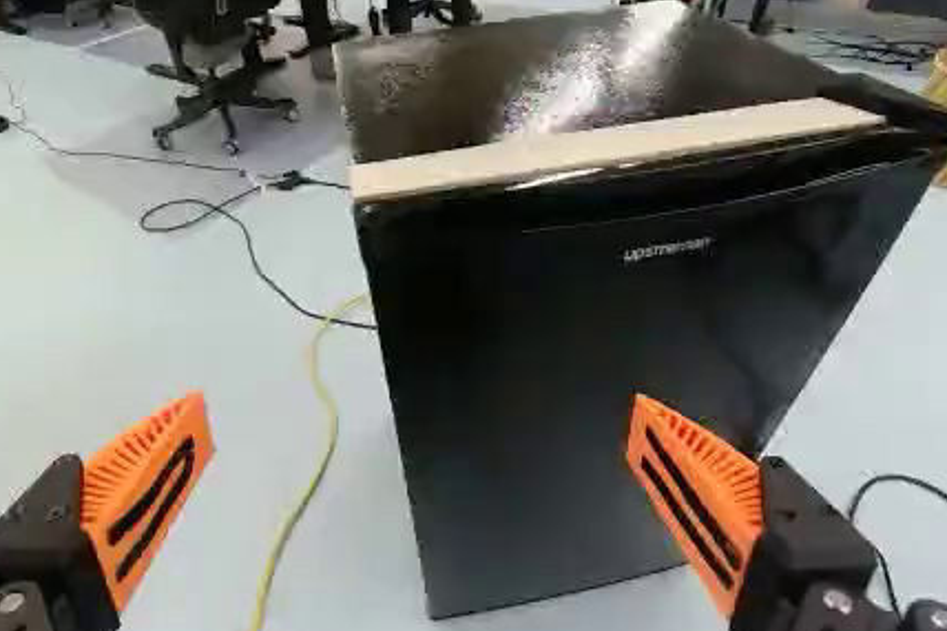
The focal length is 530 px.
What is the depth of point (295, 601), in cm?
91.7
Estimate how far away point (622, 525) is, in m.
0.75
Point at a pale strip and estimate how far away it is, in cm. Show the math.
Location: (620, 151)
Edges: (349, 181), (871, 113)
Span in the image = √((871 - 349)² + (181 - 113)²) = 526 px
True span ≈ 42.6 cm
Distance = focal length × true span / span in the image = 530 × 42.6 / 526 = 42.9 cm
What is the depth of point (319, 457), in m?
1.13
